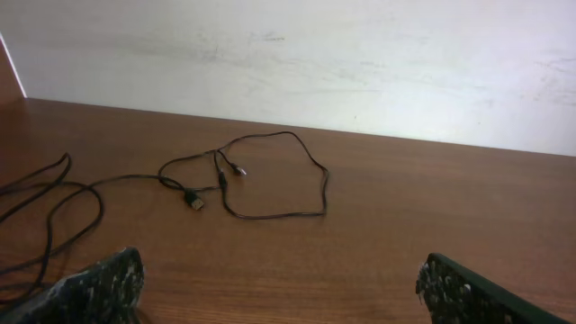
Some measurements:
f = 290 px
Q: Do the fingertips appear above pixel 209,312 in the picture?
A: yes
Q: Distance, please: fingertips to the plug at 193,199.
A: ~31.5 cm
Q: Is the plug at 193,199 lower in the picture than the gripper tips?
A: no
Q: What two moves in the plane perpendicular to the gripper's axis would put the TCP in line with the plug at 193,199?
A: left: 12.5 cm; down: 14.0 cm
